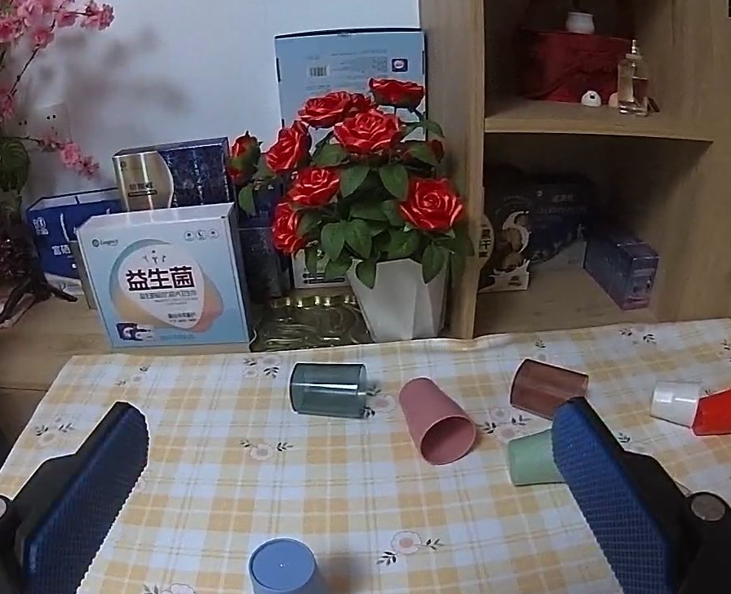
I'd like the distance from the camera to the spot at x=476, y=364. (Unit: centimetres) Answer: approximately 70.8 centimetres
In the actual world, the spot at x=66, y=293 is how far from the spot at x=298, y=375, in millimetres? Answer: approximately 680 millimetres
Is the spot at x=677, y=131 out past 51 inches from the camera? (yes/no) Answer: no
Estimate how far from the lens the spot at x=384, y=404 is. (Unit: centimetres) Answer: approximately 65.0 centimetres
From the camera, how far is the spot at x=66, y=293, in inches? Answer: approximately 38.2 inches
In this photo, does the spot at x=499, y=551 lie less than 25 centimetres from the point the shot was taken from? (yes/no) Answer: no
